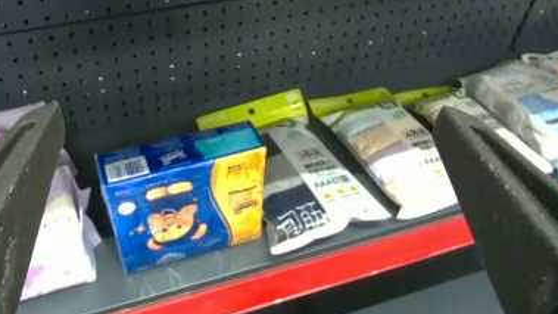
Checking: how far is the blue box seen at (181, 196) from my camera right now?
47 cm
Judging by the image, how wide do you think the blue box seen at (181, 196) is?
15 cm
